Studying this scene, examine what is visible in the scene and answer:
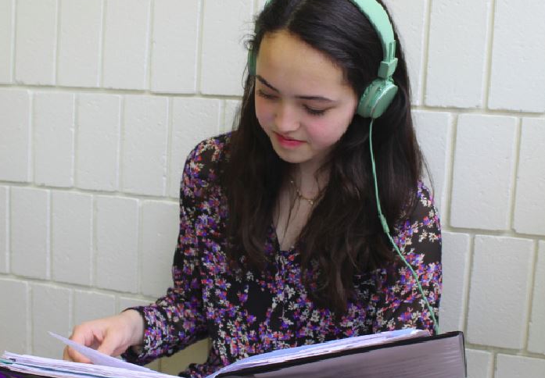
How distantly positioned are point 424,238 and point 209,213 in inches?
15.1

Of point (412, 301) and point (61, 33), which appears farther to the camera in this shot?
point (61, 33)

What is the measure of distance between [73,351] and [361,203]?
0.49 m

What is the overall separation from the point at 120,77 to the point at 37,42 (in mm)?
231

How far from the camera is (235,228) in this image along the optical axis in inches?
39.7

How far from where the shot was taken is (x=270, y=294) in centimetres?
101

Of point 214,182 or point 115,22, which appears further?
point 115,22

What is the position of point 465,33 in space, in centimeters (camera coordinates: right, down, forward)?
(36, -29, 106)

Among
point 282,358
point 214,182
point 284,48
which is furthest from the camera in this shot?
point 214,182

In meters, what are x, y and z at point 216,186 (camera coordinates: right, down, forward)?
(-0.10, -0.01, 1.05)

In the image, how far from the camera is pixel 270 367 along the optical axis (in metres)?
0.55

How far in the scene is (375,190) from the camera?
929 mm

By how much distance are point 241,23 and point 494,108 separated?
1.73 ft

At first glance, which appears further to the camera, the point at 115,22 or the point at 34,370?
the point at 115,22

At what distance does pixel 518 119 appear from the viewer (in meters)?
1.05

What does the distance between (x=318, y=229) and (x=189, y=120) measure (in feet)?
1.43

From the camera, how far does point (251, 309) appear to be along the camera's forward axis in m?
1.02

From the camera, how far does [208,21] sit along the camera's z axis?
1195 millimetres

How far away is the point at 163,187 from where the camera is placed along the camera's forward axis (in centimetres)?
127

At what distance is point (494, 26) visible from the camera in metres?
1.04

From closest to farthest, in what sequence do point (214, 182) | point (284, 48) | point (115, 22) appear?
1. point (284, 48)
2. point (214, 182)
3. point (115, 22)

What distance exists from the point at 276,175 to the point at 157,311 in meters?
0.32

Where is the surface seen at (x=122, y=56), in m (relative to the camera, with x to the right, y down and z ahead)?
(-0.33, -0.29, 1.26)
